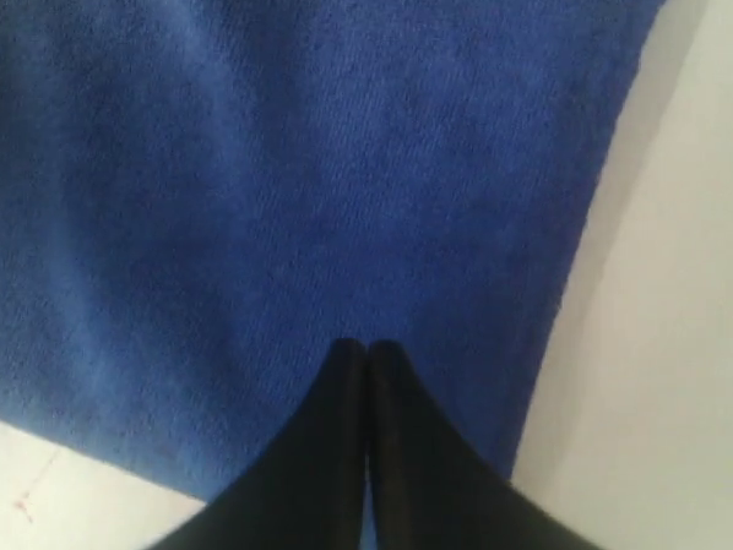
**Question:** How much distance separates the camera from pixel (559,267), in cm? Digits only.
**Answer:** 14.8

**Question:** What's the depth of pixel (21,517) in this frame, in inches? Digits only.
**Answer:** 6.7

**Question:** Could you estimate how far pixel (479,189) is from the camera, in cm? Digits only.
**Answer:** 14.6

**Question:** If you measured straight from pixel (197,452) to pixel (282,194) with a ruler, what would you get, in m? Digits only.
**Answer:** 0.071

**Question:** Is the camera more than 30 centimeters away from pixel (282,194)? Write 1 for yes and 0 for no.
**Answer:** 0

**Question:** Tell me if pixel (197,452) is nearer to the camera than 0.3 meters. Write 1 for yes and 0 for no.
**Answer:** 1

